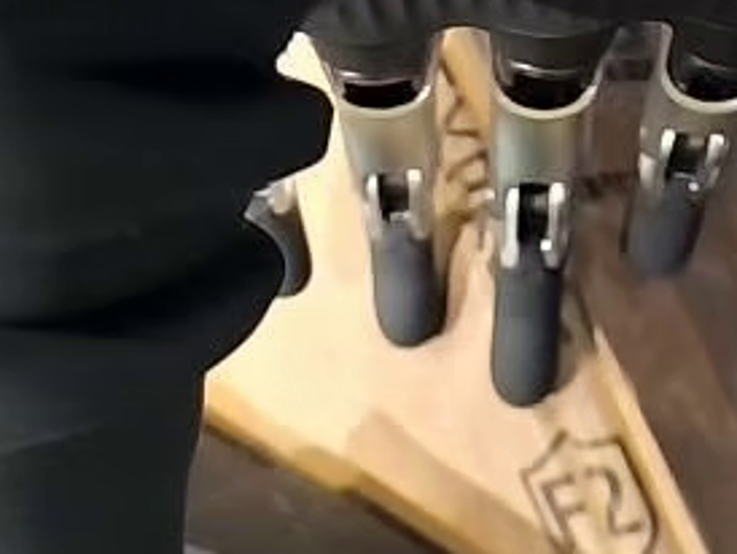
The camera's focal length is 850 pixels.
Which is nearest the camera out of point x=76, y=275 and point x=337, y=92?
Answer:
point x=76, y=275
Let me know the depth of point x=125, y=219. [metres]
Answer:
0.057
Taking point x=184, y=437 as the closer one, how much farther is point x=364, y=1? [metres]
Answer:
0.022
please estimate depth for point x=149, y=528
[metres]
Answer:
0.071
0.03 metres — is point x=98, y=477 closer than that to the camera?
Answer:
no
